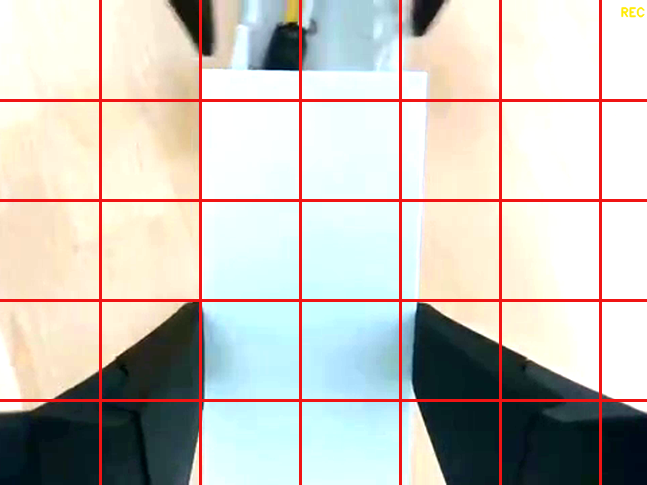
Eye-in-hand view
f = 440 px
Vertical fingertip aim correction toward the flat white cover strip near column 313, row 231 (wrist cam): up
